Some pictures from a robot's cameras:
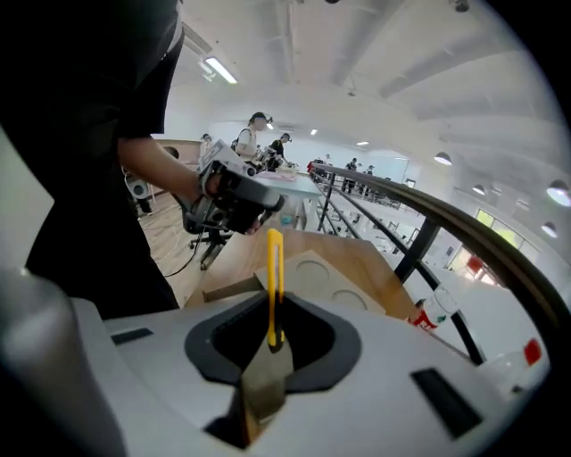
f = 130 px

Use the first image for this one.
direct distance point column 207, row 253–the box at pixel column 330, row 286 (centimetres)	131
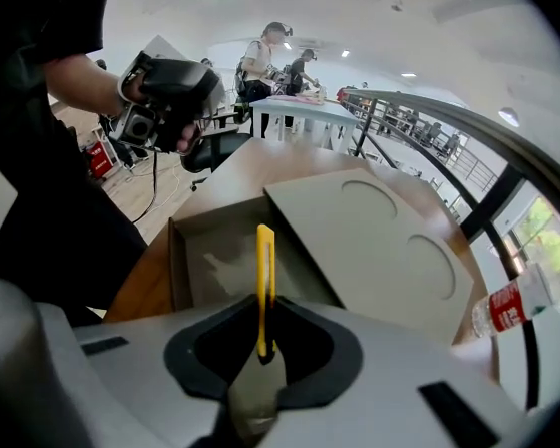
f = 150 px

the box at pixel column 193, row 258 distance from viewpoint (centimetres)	15
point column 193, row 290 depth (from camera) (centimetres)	13
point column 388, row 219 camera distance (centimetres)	15
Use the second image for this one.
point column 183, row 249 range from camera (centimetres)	15
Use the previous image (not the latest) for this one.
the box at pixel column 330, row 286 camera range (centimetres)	25
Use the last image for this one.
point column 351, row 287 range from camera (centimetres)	10
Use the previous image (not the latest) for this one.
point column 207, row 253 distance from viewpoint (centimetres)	124
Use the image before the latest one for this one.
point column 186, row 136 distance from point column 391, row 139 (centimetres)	627
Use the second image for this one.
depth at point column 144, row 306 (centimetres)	11
